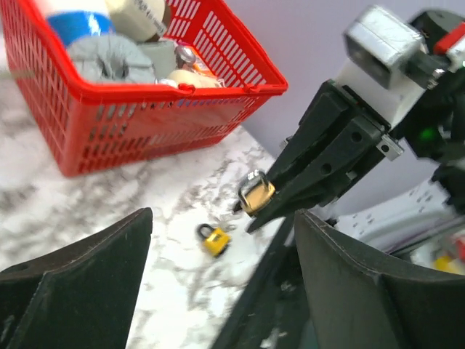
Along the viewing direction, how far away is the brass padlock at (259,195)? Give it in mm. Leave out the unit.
224
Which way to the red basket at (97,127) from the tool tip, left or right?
left
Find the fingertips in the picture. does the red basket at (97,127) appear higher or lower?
higher
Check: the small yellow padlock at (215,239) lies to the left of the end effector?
yep
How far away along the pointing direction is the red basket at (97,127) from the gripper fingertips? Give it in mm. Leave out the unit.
213
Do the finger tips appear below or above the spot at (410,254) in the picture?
above
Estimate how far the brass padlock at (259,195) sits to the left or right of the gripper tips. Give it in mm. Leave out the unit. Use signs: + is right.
26
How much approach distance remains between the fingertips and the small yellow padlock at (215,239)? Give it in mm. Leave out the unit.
181
